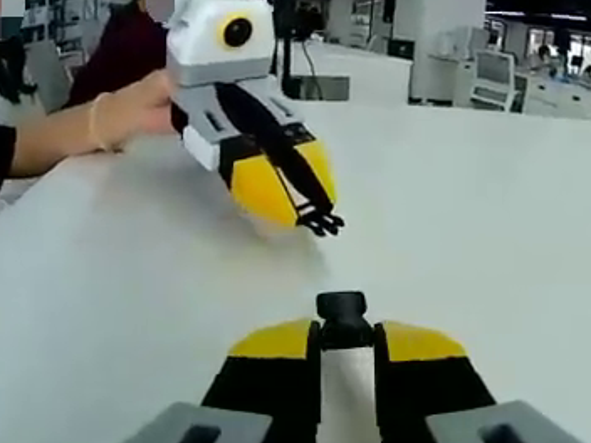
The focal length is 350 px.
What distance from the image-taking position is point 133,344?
0.144 meters

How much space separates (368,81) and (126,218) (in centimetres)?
200.8

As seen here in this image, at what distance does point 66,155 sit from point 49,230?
17.5 cm

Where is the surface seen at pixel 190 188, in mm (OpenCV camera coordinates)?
(-89, -25, 289)

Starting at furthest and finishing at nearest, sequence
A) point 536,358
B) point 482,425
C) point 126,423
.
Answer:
point 536,358 → point 126,423 → point 482,425

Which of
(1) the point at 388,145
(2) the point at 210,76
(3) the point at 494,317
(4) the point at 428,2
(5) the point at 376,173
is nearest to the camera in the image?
(3) the point at 494,317

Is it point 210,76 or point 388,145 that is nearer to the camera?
point 210,76

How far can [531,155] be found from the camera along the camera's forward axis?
39.6cm

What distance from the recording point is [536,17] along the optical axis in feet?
12.850

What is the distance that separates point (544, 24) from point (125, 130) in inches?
238.77

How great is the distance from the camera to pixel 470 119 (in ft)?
1.858

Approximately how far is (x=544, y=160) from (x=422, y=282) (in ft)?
1.107

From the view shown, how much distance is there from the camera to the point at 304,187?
22.4 cm

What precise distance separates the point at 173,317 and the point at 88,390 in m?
0.058

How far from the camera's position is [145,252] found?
8.18 inches

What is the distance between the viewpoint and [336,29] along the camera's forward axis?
4.911m

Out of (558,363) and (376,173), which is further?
(376,173)

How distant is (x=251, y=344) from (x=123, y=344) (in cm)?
8.1

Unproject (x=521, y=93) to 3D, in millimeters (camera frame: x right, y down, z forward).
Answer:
(2062, -1149, 2622)

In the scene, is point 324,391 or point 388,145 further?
point 388,145

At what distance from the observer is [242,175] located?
20.4cm

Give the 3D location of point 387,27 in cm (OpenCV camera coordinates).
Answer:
(138.7, -306.5, 487.5)

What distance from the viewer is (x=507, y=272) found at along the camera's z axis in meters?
0.188
